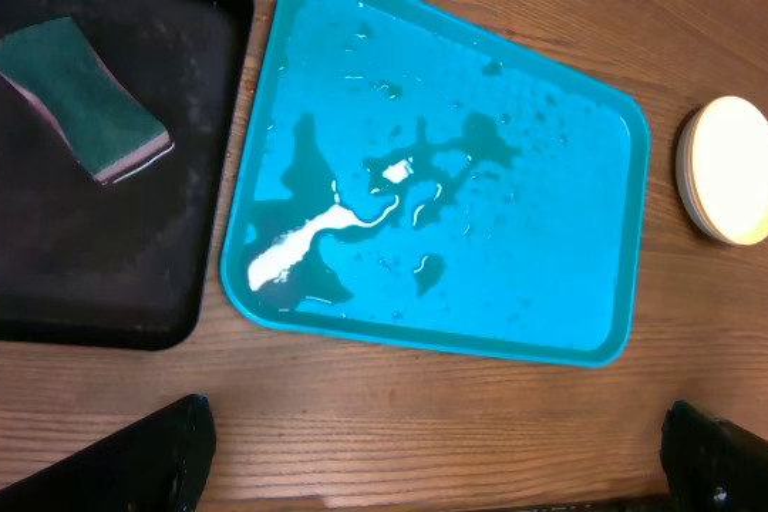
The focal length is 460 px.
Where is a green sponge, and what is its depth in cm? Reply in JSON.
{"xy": [46, 59], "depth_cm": 28.5}
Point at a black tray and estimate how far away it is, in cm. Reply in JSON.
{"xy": [97, 249], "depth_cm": 31.5}
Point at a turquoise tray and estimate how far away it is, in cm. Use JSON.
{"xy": [434, 226], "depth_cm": 42.3}
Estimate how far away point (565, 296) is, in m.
0.482
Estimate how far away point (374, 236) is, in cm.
39.9
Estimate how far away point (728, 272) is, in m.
0.597
